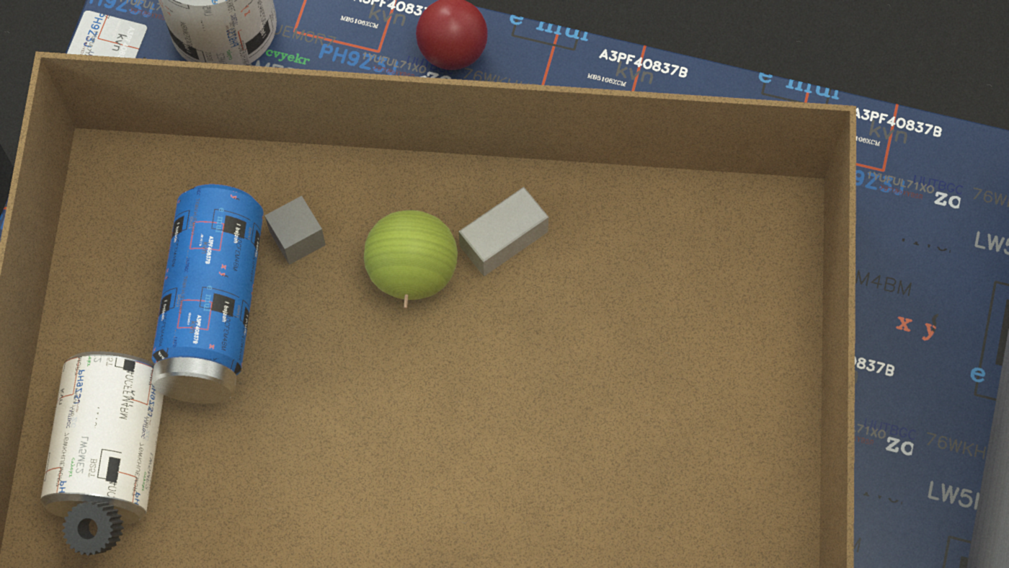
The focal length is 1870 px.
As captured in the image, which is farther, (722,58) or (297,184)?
(722,58)

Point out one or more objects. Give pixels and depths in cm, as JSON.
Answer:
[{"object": "can", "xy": [103, 435], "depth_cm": 130.8}, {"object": "ball", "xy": [451, 34], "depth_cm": 145.1}]

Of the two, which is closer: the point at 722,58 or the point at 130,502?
the point at 130,502

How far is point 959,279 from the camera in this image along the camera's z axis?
4.703 feet

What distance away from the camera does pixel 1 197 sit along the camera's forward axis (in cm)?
216.1

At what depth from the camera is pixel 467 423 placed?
4.554ft

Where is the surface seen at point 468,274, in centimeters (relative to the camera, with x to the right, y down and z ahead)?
(-2.7, -0.7, 143.1)

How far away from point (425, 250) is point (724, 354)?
9.45 inches

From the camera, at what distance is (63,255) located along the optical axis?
4.715 feet

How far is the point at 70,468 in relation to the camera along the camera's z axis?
1301 millimetres

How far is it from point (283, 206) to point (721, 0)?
47.90 inches

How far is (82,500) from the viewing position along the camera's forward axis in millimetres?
1294

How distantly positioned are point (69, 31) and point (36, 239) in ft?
3.790

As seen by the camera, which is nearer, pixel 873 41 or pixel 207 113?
pixel 207 113

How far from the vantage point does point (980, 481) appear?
1375 millimetres

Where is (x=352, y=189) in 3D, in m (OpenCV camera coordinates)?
(-0.118, -0.073, 1.457)

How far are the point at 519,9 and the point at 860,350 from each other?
1185 mm

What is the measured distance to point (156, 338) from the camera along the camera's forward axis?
52.60 inches
